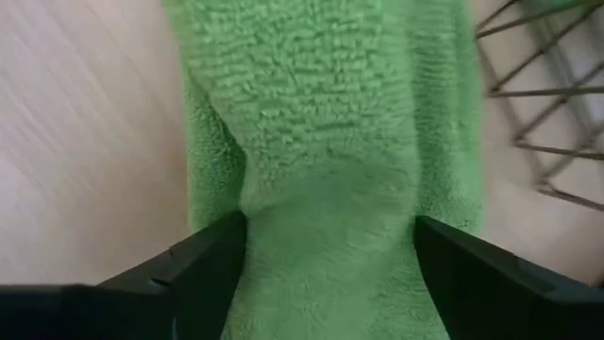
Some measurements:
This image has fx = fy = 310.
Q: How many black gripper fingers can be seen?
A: Two black gripper fingers can be seen.
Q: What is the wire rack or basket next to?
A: It is next to a green cloth.
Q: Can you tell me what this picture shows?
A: A close, slightly blurry view of a fuzzy green cloth between two black gripper fingers on a pale surface, with part of a dark wire grid in the upper right.
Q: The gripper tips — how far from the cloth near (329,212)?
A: 0.010m
